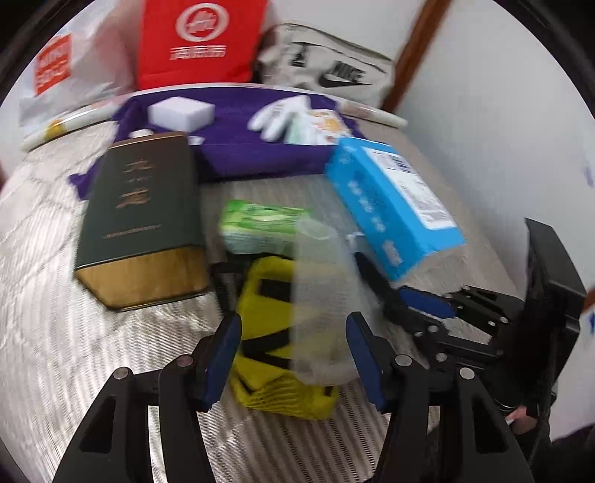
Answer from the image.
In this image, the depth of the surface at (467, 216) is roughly 36.9 centimetres.
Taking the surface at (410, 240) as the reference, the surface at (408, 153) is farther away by 26.0 centimetres.
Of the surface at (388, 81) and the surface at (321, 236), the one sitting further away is the surface at (388, 81).
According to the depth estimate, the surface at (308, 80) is 36.6 centimetres from the camera.
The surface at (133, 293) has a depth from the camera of 11.4 centimetres.
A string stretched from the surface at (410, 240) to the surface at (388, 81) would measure 52.5 centimetres.
